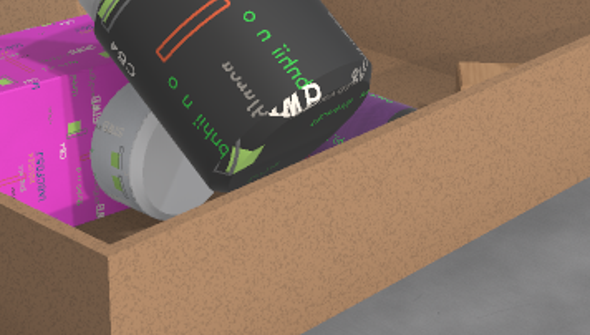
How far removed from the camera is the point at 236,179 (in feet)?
2.23

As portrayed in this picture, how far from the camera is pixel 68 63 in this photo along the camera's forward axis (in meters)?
0.73

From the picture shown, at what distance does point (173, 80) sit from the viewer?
0.67 m

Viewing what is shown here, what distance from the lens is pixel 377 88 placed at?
0.91 meters

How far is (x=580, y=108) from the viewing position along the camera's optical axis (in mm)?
789

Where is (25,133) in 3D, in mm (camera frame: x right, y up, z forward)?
(-120, 15, 716)

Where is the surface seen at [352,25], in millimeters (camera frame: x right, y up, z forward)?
(35, 86, 975)

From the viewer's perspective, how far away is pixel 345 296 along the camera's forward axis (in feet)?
2.26

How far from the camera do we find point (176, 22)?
26.05 inches

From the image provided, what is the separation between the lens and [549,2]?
2.850 feet
